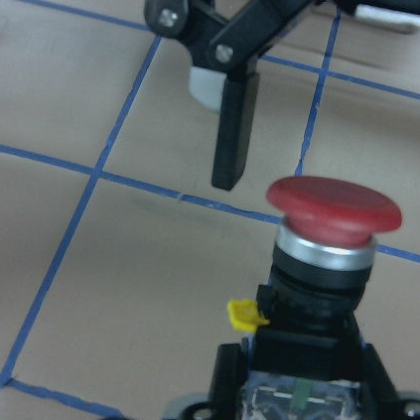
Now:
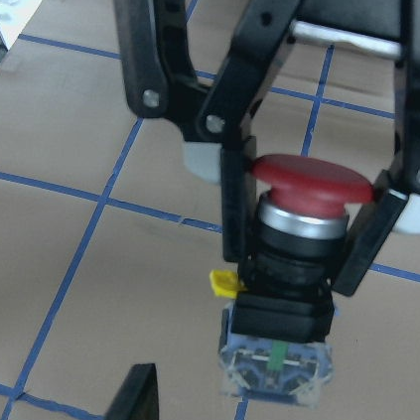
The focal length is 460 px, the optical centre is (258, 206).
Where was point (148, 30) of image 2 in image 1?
moved
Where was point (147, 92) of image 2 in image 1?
moved
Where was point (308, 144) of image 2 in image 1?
[313, 119]
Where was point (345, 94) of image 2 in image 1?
[352, 68]
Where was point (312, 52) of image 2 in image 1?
[319, 21]
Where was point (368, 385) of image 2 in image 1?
hidden
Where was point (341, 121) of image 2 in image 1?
[348, 96]
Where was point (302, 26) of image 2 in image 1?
moved
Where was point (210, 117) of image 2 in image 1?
moved
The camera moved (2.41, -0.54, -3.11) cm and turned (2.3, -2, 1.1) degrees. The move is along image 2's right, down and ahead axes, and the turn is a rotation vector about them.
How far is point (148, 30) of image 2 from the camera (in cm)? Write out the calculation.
Same point in image 1: it moved, so can't triangulate
Depth ≈ 13.2 cm
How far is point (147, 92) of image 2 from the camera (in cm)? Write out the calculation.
Same point in image 1: it moved, so can't triangulate
Depth ≈ 14.0 cm
